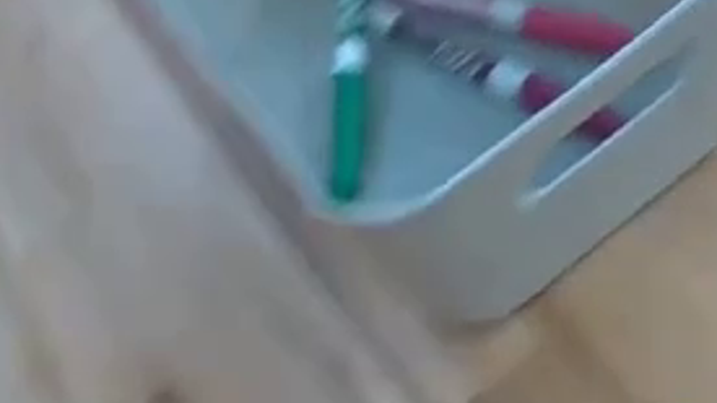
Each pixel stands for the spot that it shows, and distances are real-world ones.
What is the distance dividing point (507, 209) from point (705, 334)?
0.07 m

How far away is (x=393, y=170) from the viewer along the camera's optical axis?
296mm

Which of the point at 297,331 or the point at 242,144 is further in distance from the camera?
the point at 242,144

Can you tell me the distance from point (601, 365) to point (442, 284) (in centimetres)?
5.4

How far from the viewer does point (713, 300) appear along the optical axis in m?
0.23

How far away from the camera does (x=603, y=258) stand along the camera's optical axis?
0.25 metres

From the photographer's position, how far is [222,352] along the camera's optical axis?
28.8 cm

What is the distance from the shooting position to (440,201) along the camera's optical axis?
190 millimetres

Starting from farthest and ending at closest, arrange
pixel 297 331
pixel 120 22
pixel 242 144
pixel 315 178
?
pixel 120 22 > pixel 242 144 > pixel 315 178 > pixel 297 331

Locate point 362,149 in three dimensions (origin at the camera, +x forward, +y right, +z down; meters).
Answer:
(0.300, 0.003, -0.017)

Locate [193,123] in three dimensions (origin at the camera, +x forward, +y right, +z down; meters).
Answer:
(0.351, -0.063, -0.029)

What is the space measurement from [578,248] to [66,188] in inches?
8.36

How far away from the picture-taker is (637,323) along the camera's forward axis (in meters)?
0.24

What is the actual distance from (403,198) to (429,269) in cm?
7.1

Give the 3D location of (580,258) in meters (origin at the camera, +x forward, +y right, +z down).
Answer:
(0.256, 0.069, 0.018)

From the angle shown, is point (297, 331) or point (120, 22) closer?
point (297, 331)

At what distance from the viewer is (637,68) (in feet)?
0.64

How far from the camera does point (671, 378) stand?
0.740ft

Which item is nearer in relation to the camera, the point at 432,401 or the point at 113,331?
the point at 432,401

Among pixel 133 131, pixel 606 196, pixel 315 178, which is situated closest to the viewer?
pixel 606 196

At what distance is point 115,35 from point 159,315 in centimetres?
14.9

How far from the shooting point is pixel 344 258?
290 millimetres

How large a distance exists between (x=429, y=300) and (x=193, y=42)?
120 mm
